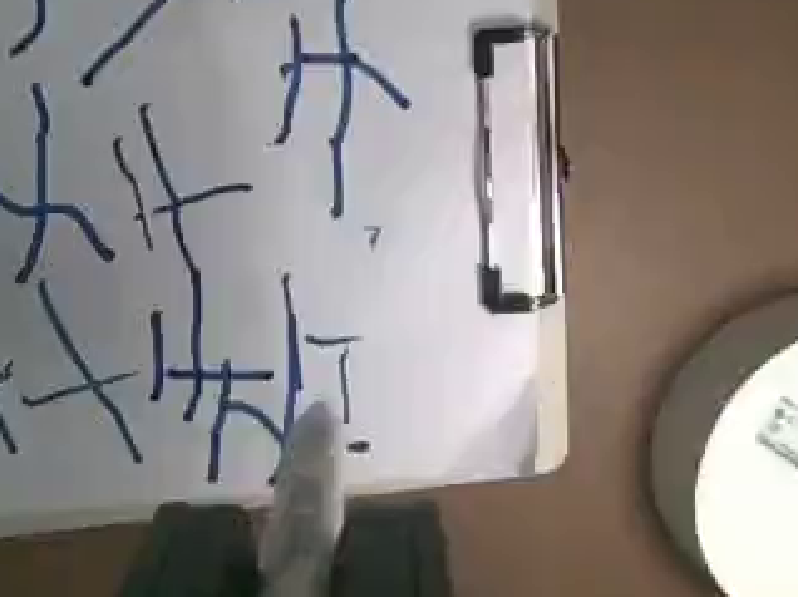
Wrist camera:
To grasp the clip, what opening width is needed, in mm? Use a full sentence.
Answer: A grasp on the clip requires a jaw opening of about 30 mm.
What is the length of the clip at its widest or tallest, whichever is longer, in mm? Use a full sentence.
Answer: The physical length of the clip comes to roughly 97 mm.
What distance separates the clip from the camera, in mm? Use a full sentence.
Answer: The distance from the camera to the clip is 322 mm.
